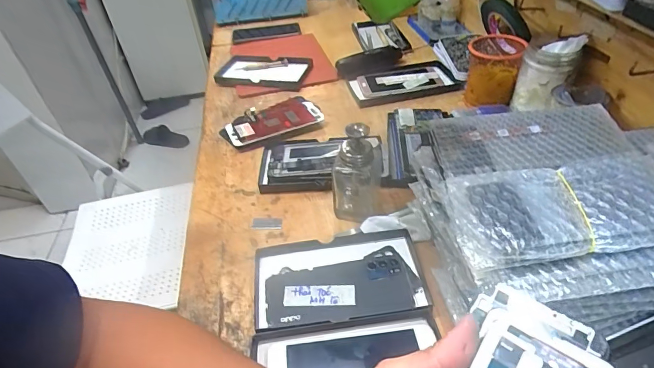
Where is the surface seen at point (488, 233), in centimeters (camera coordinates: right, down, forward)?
(11.6, 3.6, 28.7)

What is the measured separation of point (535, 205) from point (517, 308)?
0.303 ft

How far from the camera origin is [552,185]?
32.5 cm

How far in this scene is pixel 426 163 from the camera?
1.294 ft

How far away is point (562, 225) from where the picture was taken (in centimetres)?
29.2

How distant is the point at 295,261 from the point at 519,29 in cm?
57.2

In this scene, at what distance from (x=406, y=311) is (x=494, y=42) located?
501 millimetres

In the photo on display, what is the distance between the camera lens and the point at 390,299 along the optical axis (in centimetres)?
41.4

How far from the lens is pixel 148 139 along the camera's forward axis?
69.93 inches

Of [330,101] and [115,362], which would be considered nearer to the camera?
[115,362]

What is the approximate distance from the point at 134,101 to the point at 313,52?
4.375 ft

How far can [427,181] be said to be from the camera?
0.386 meters

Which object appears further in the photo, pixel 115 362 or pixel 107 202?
pixel 107 202

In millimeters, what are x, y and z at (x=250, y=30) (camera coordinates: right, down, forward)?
(-189, -382, 994)

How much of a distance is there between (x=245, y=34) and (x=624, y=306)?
3.105ft

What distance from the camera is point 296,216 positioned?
1.695 ft

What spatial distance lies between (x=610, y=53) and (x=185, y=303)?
1.991ft

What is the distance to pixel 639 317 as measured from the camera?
1.015 ft

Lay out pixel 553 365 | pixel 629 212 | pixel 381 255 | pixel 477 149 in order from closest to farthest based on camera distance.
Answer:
pixel 553 365
pixel 629 212
pixel 477 149
pixel 381 255

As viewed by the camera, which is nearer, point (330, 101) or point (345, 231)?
point (345, 231)

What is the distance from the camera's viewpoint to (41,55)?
4.993ft

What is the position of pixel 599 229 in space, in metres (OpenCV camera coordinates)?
(0.198, 0.033, 0.291)

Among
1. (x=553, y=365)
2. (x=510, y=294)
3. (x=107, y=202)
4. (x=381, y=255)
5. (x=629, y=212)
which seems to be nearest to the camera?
(x=553, y=365)
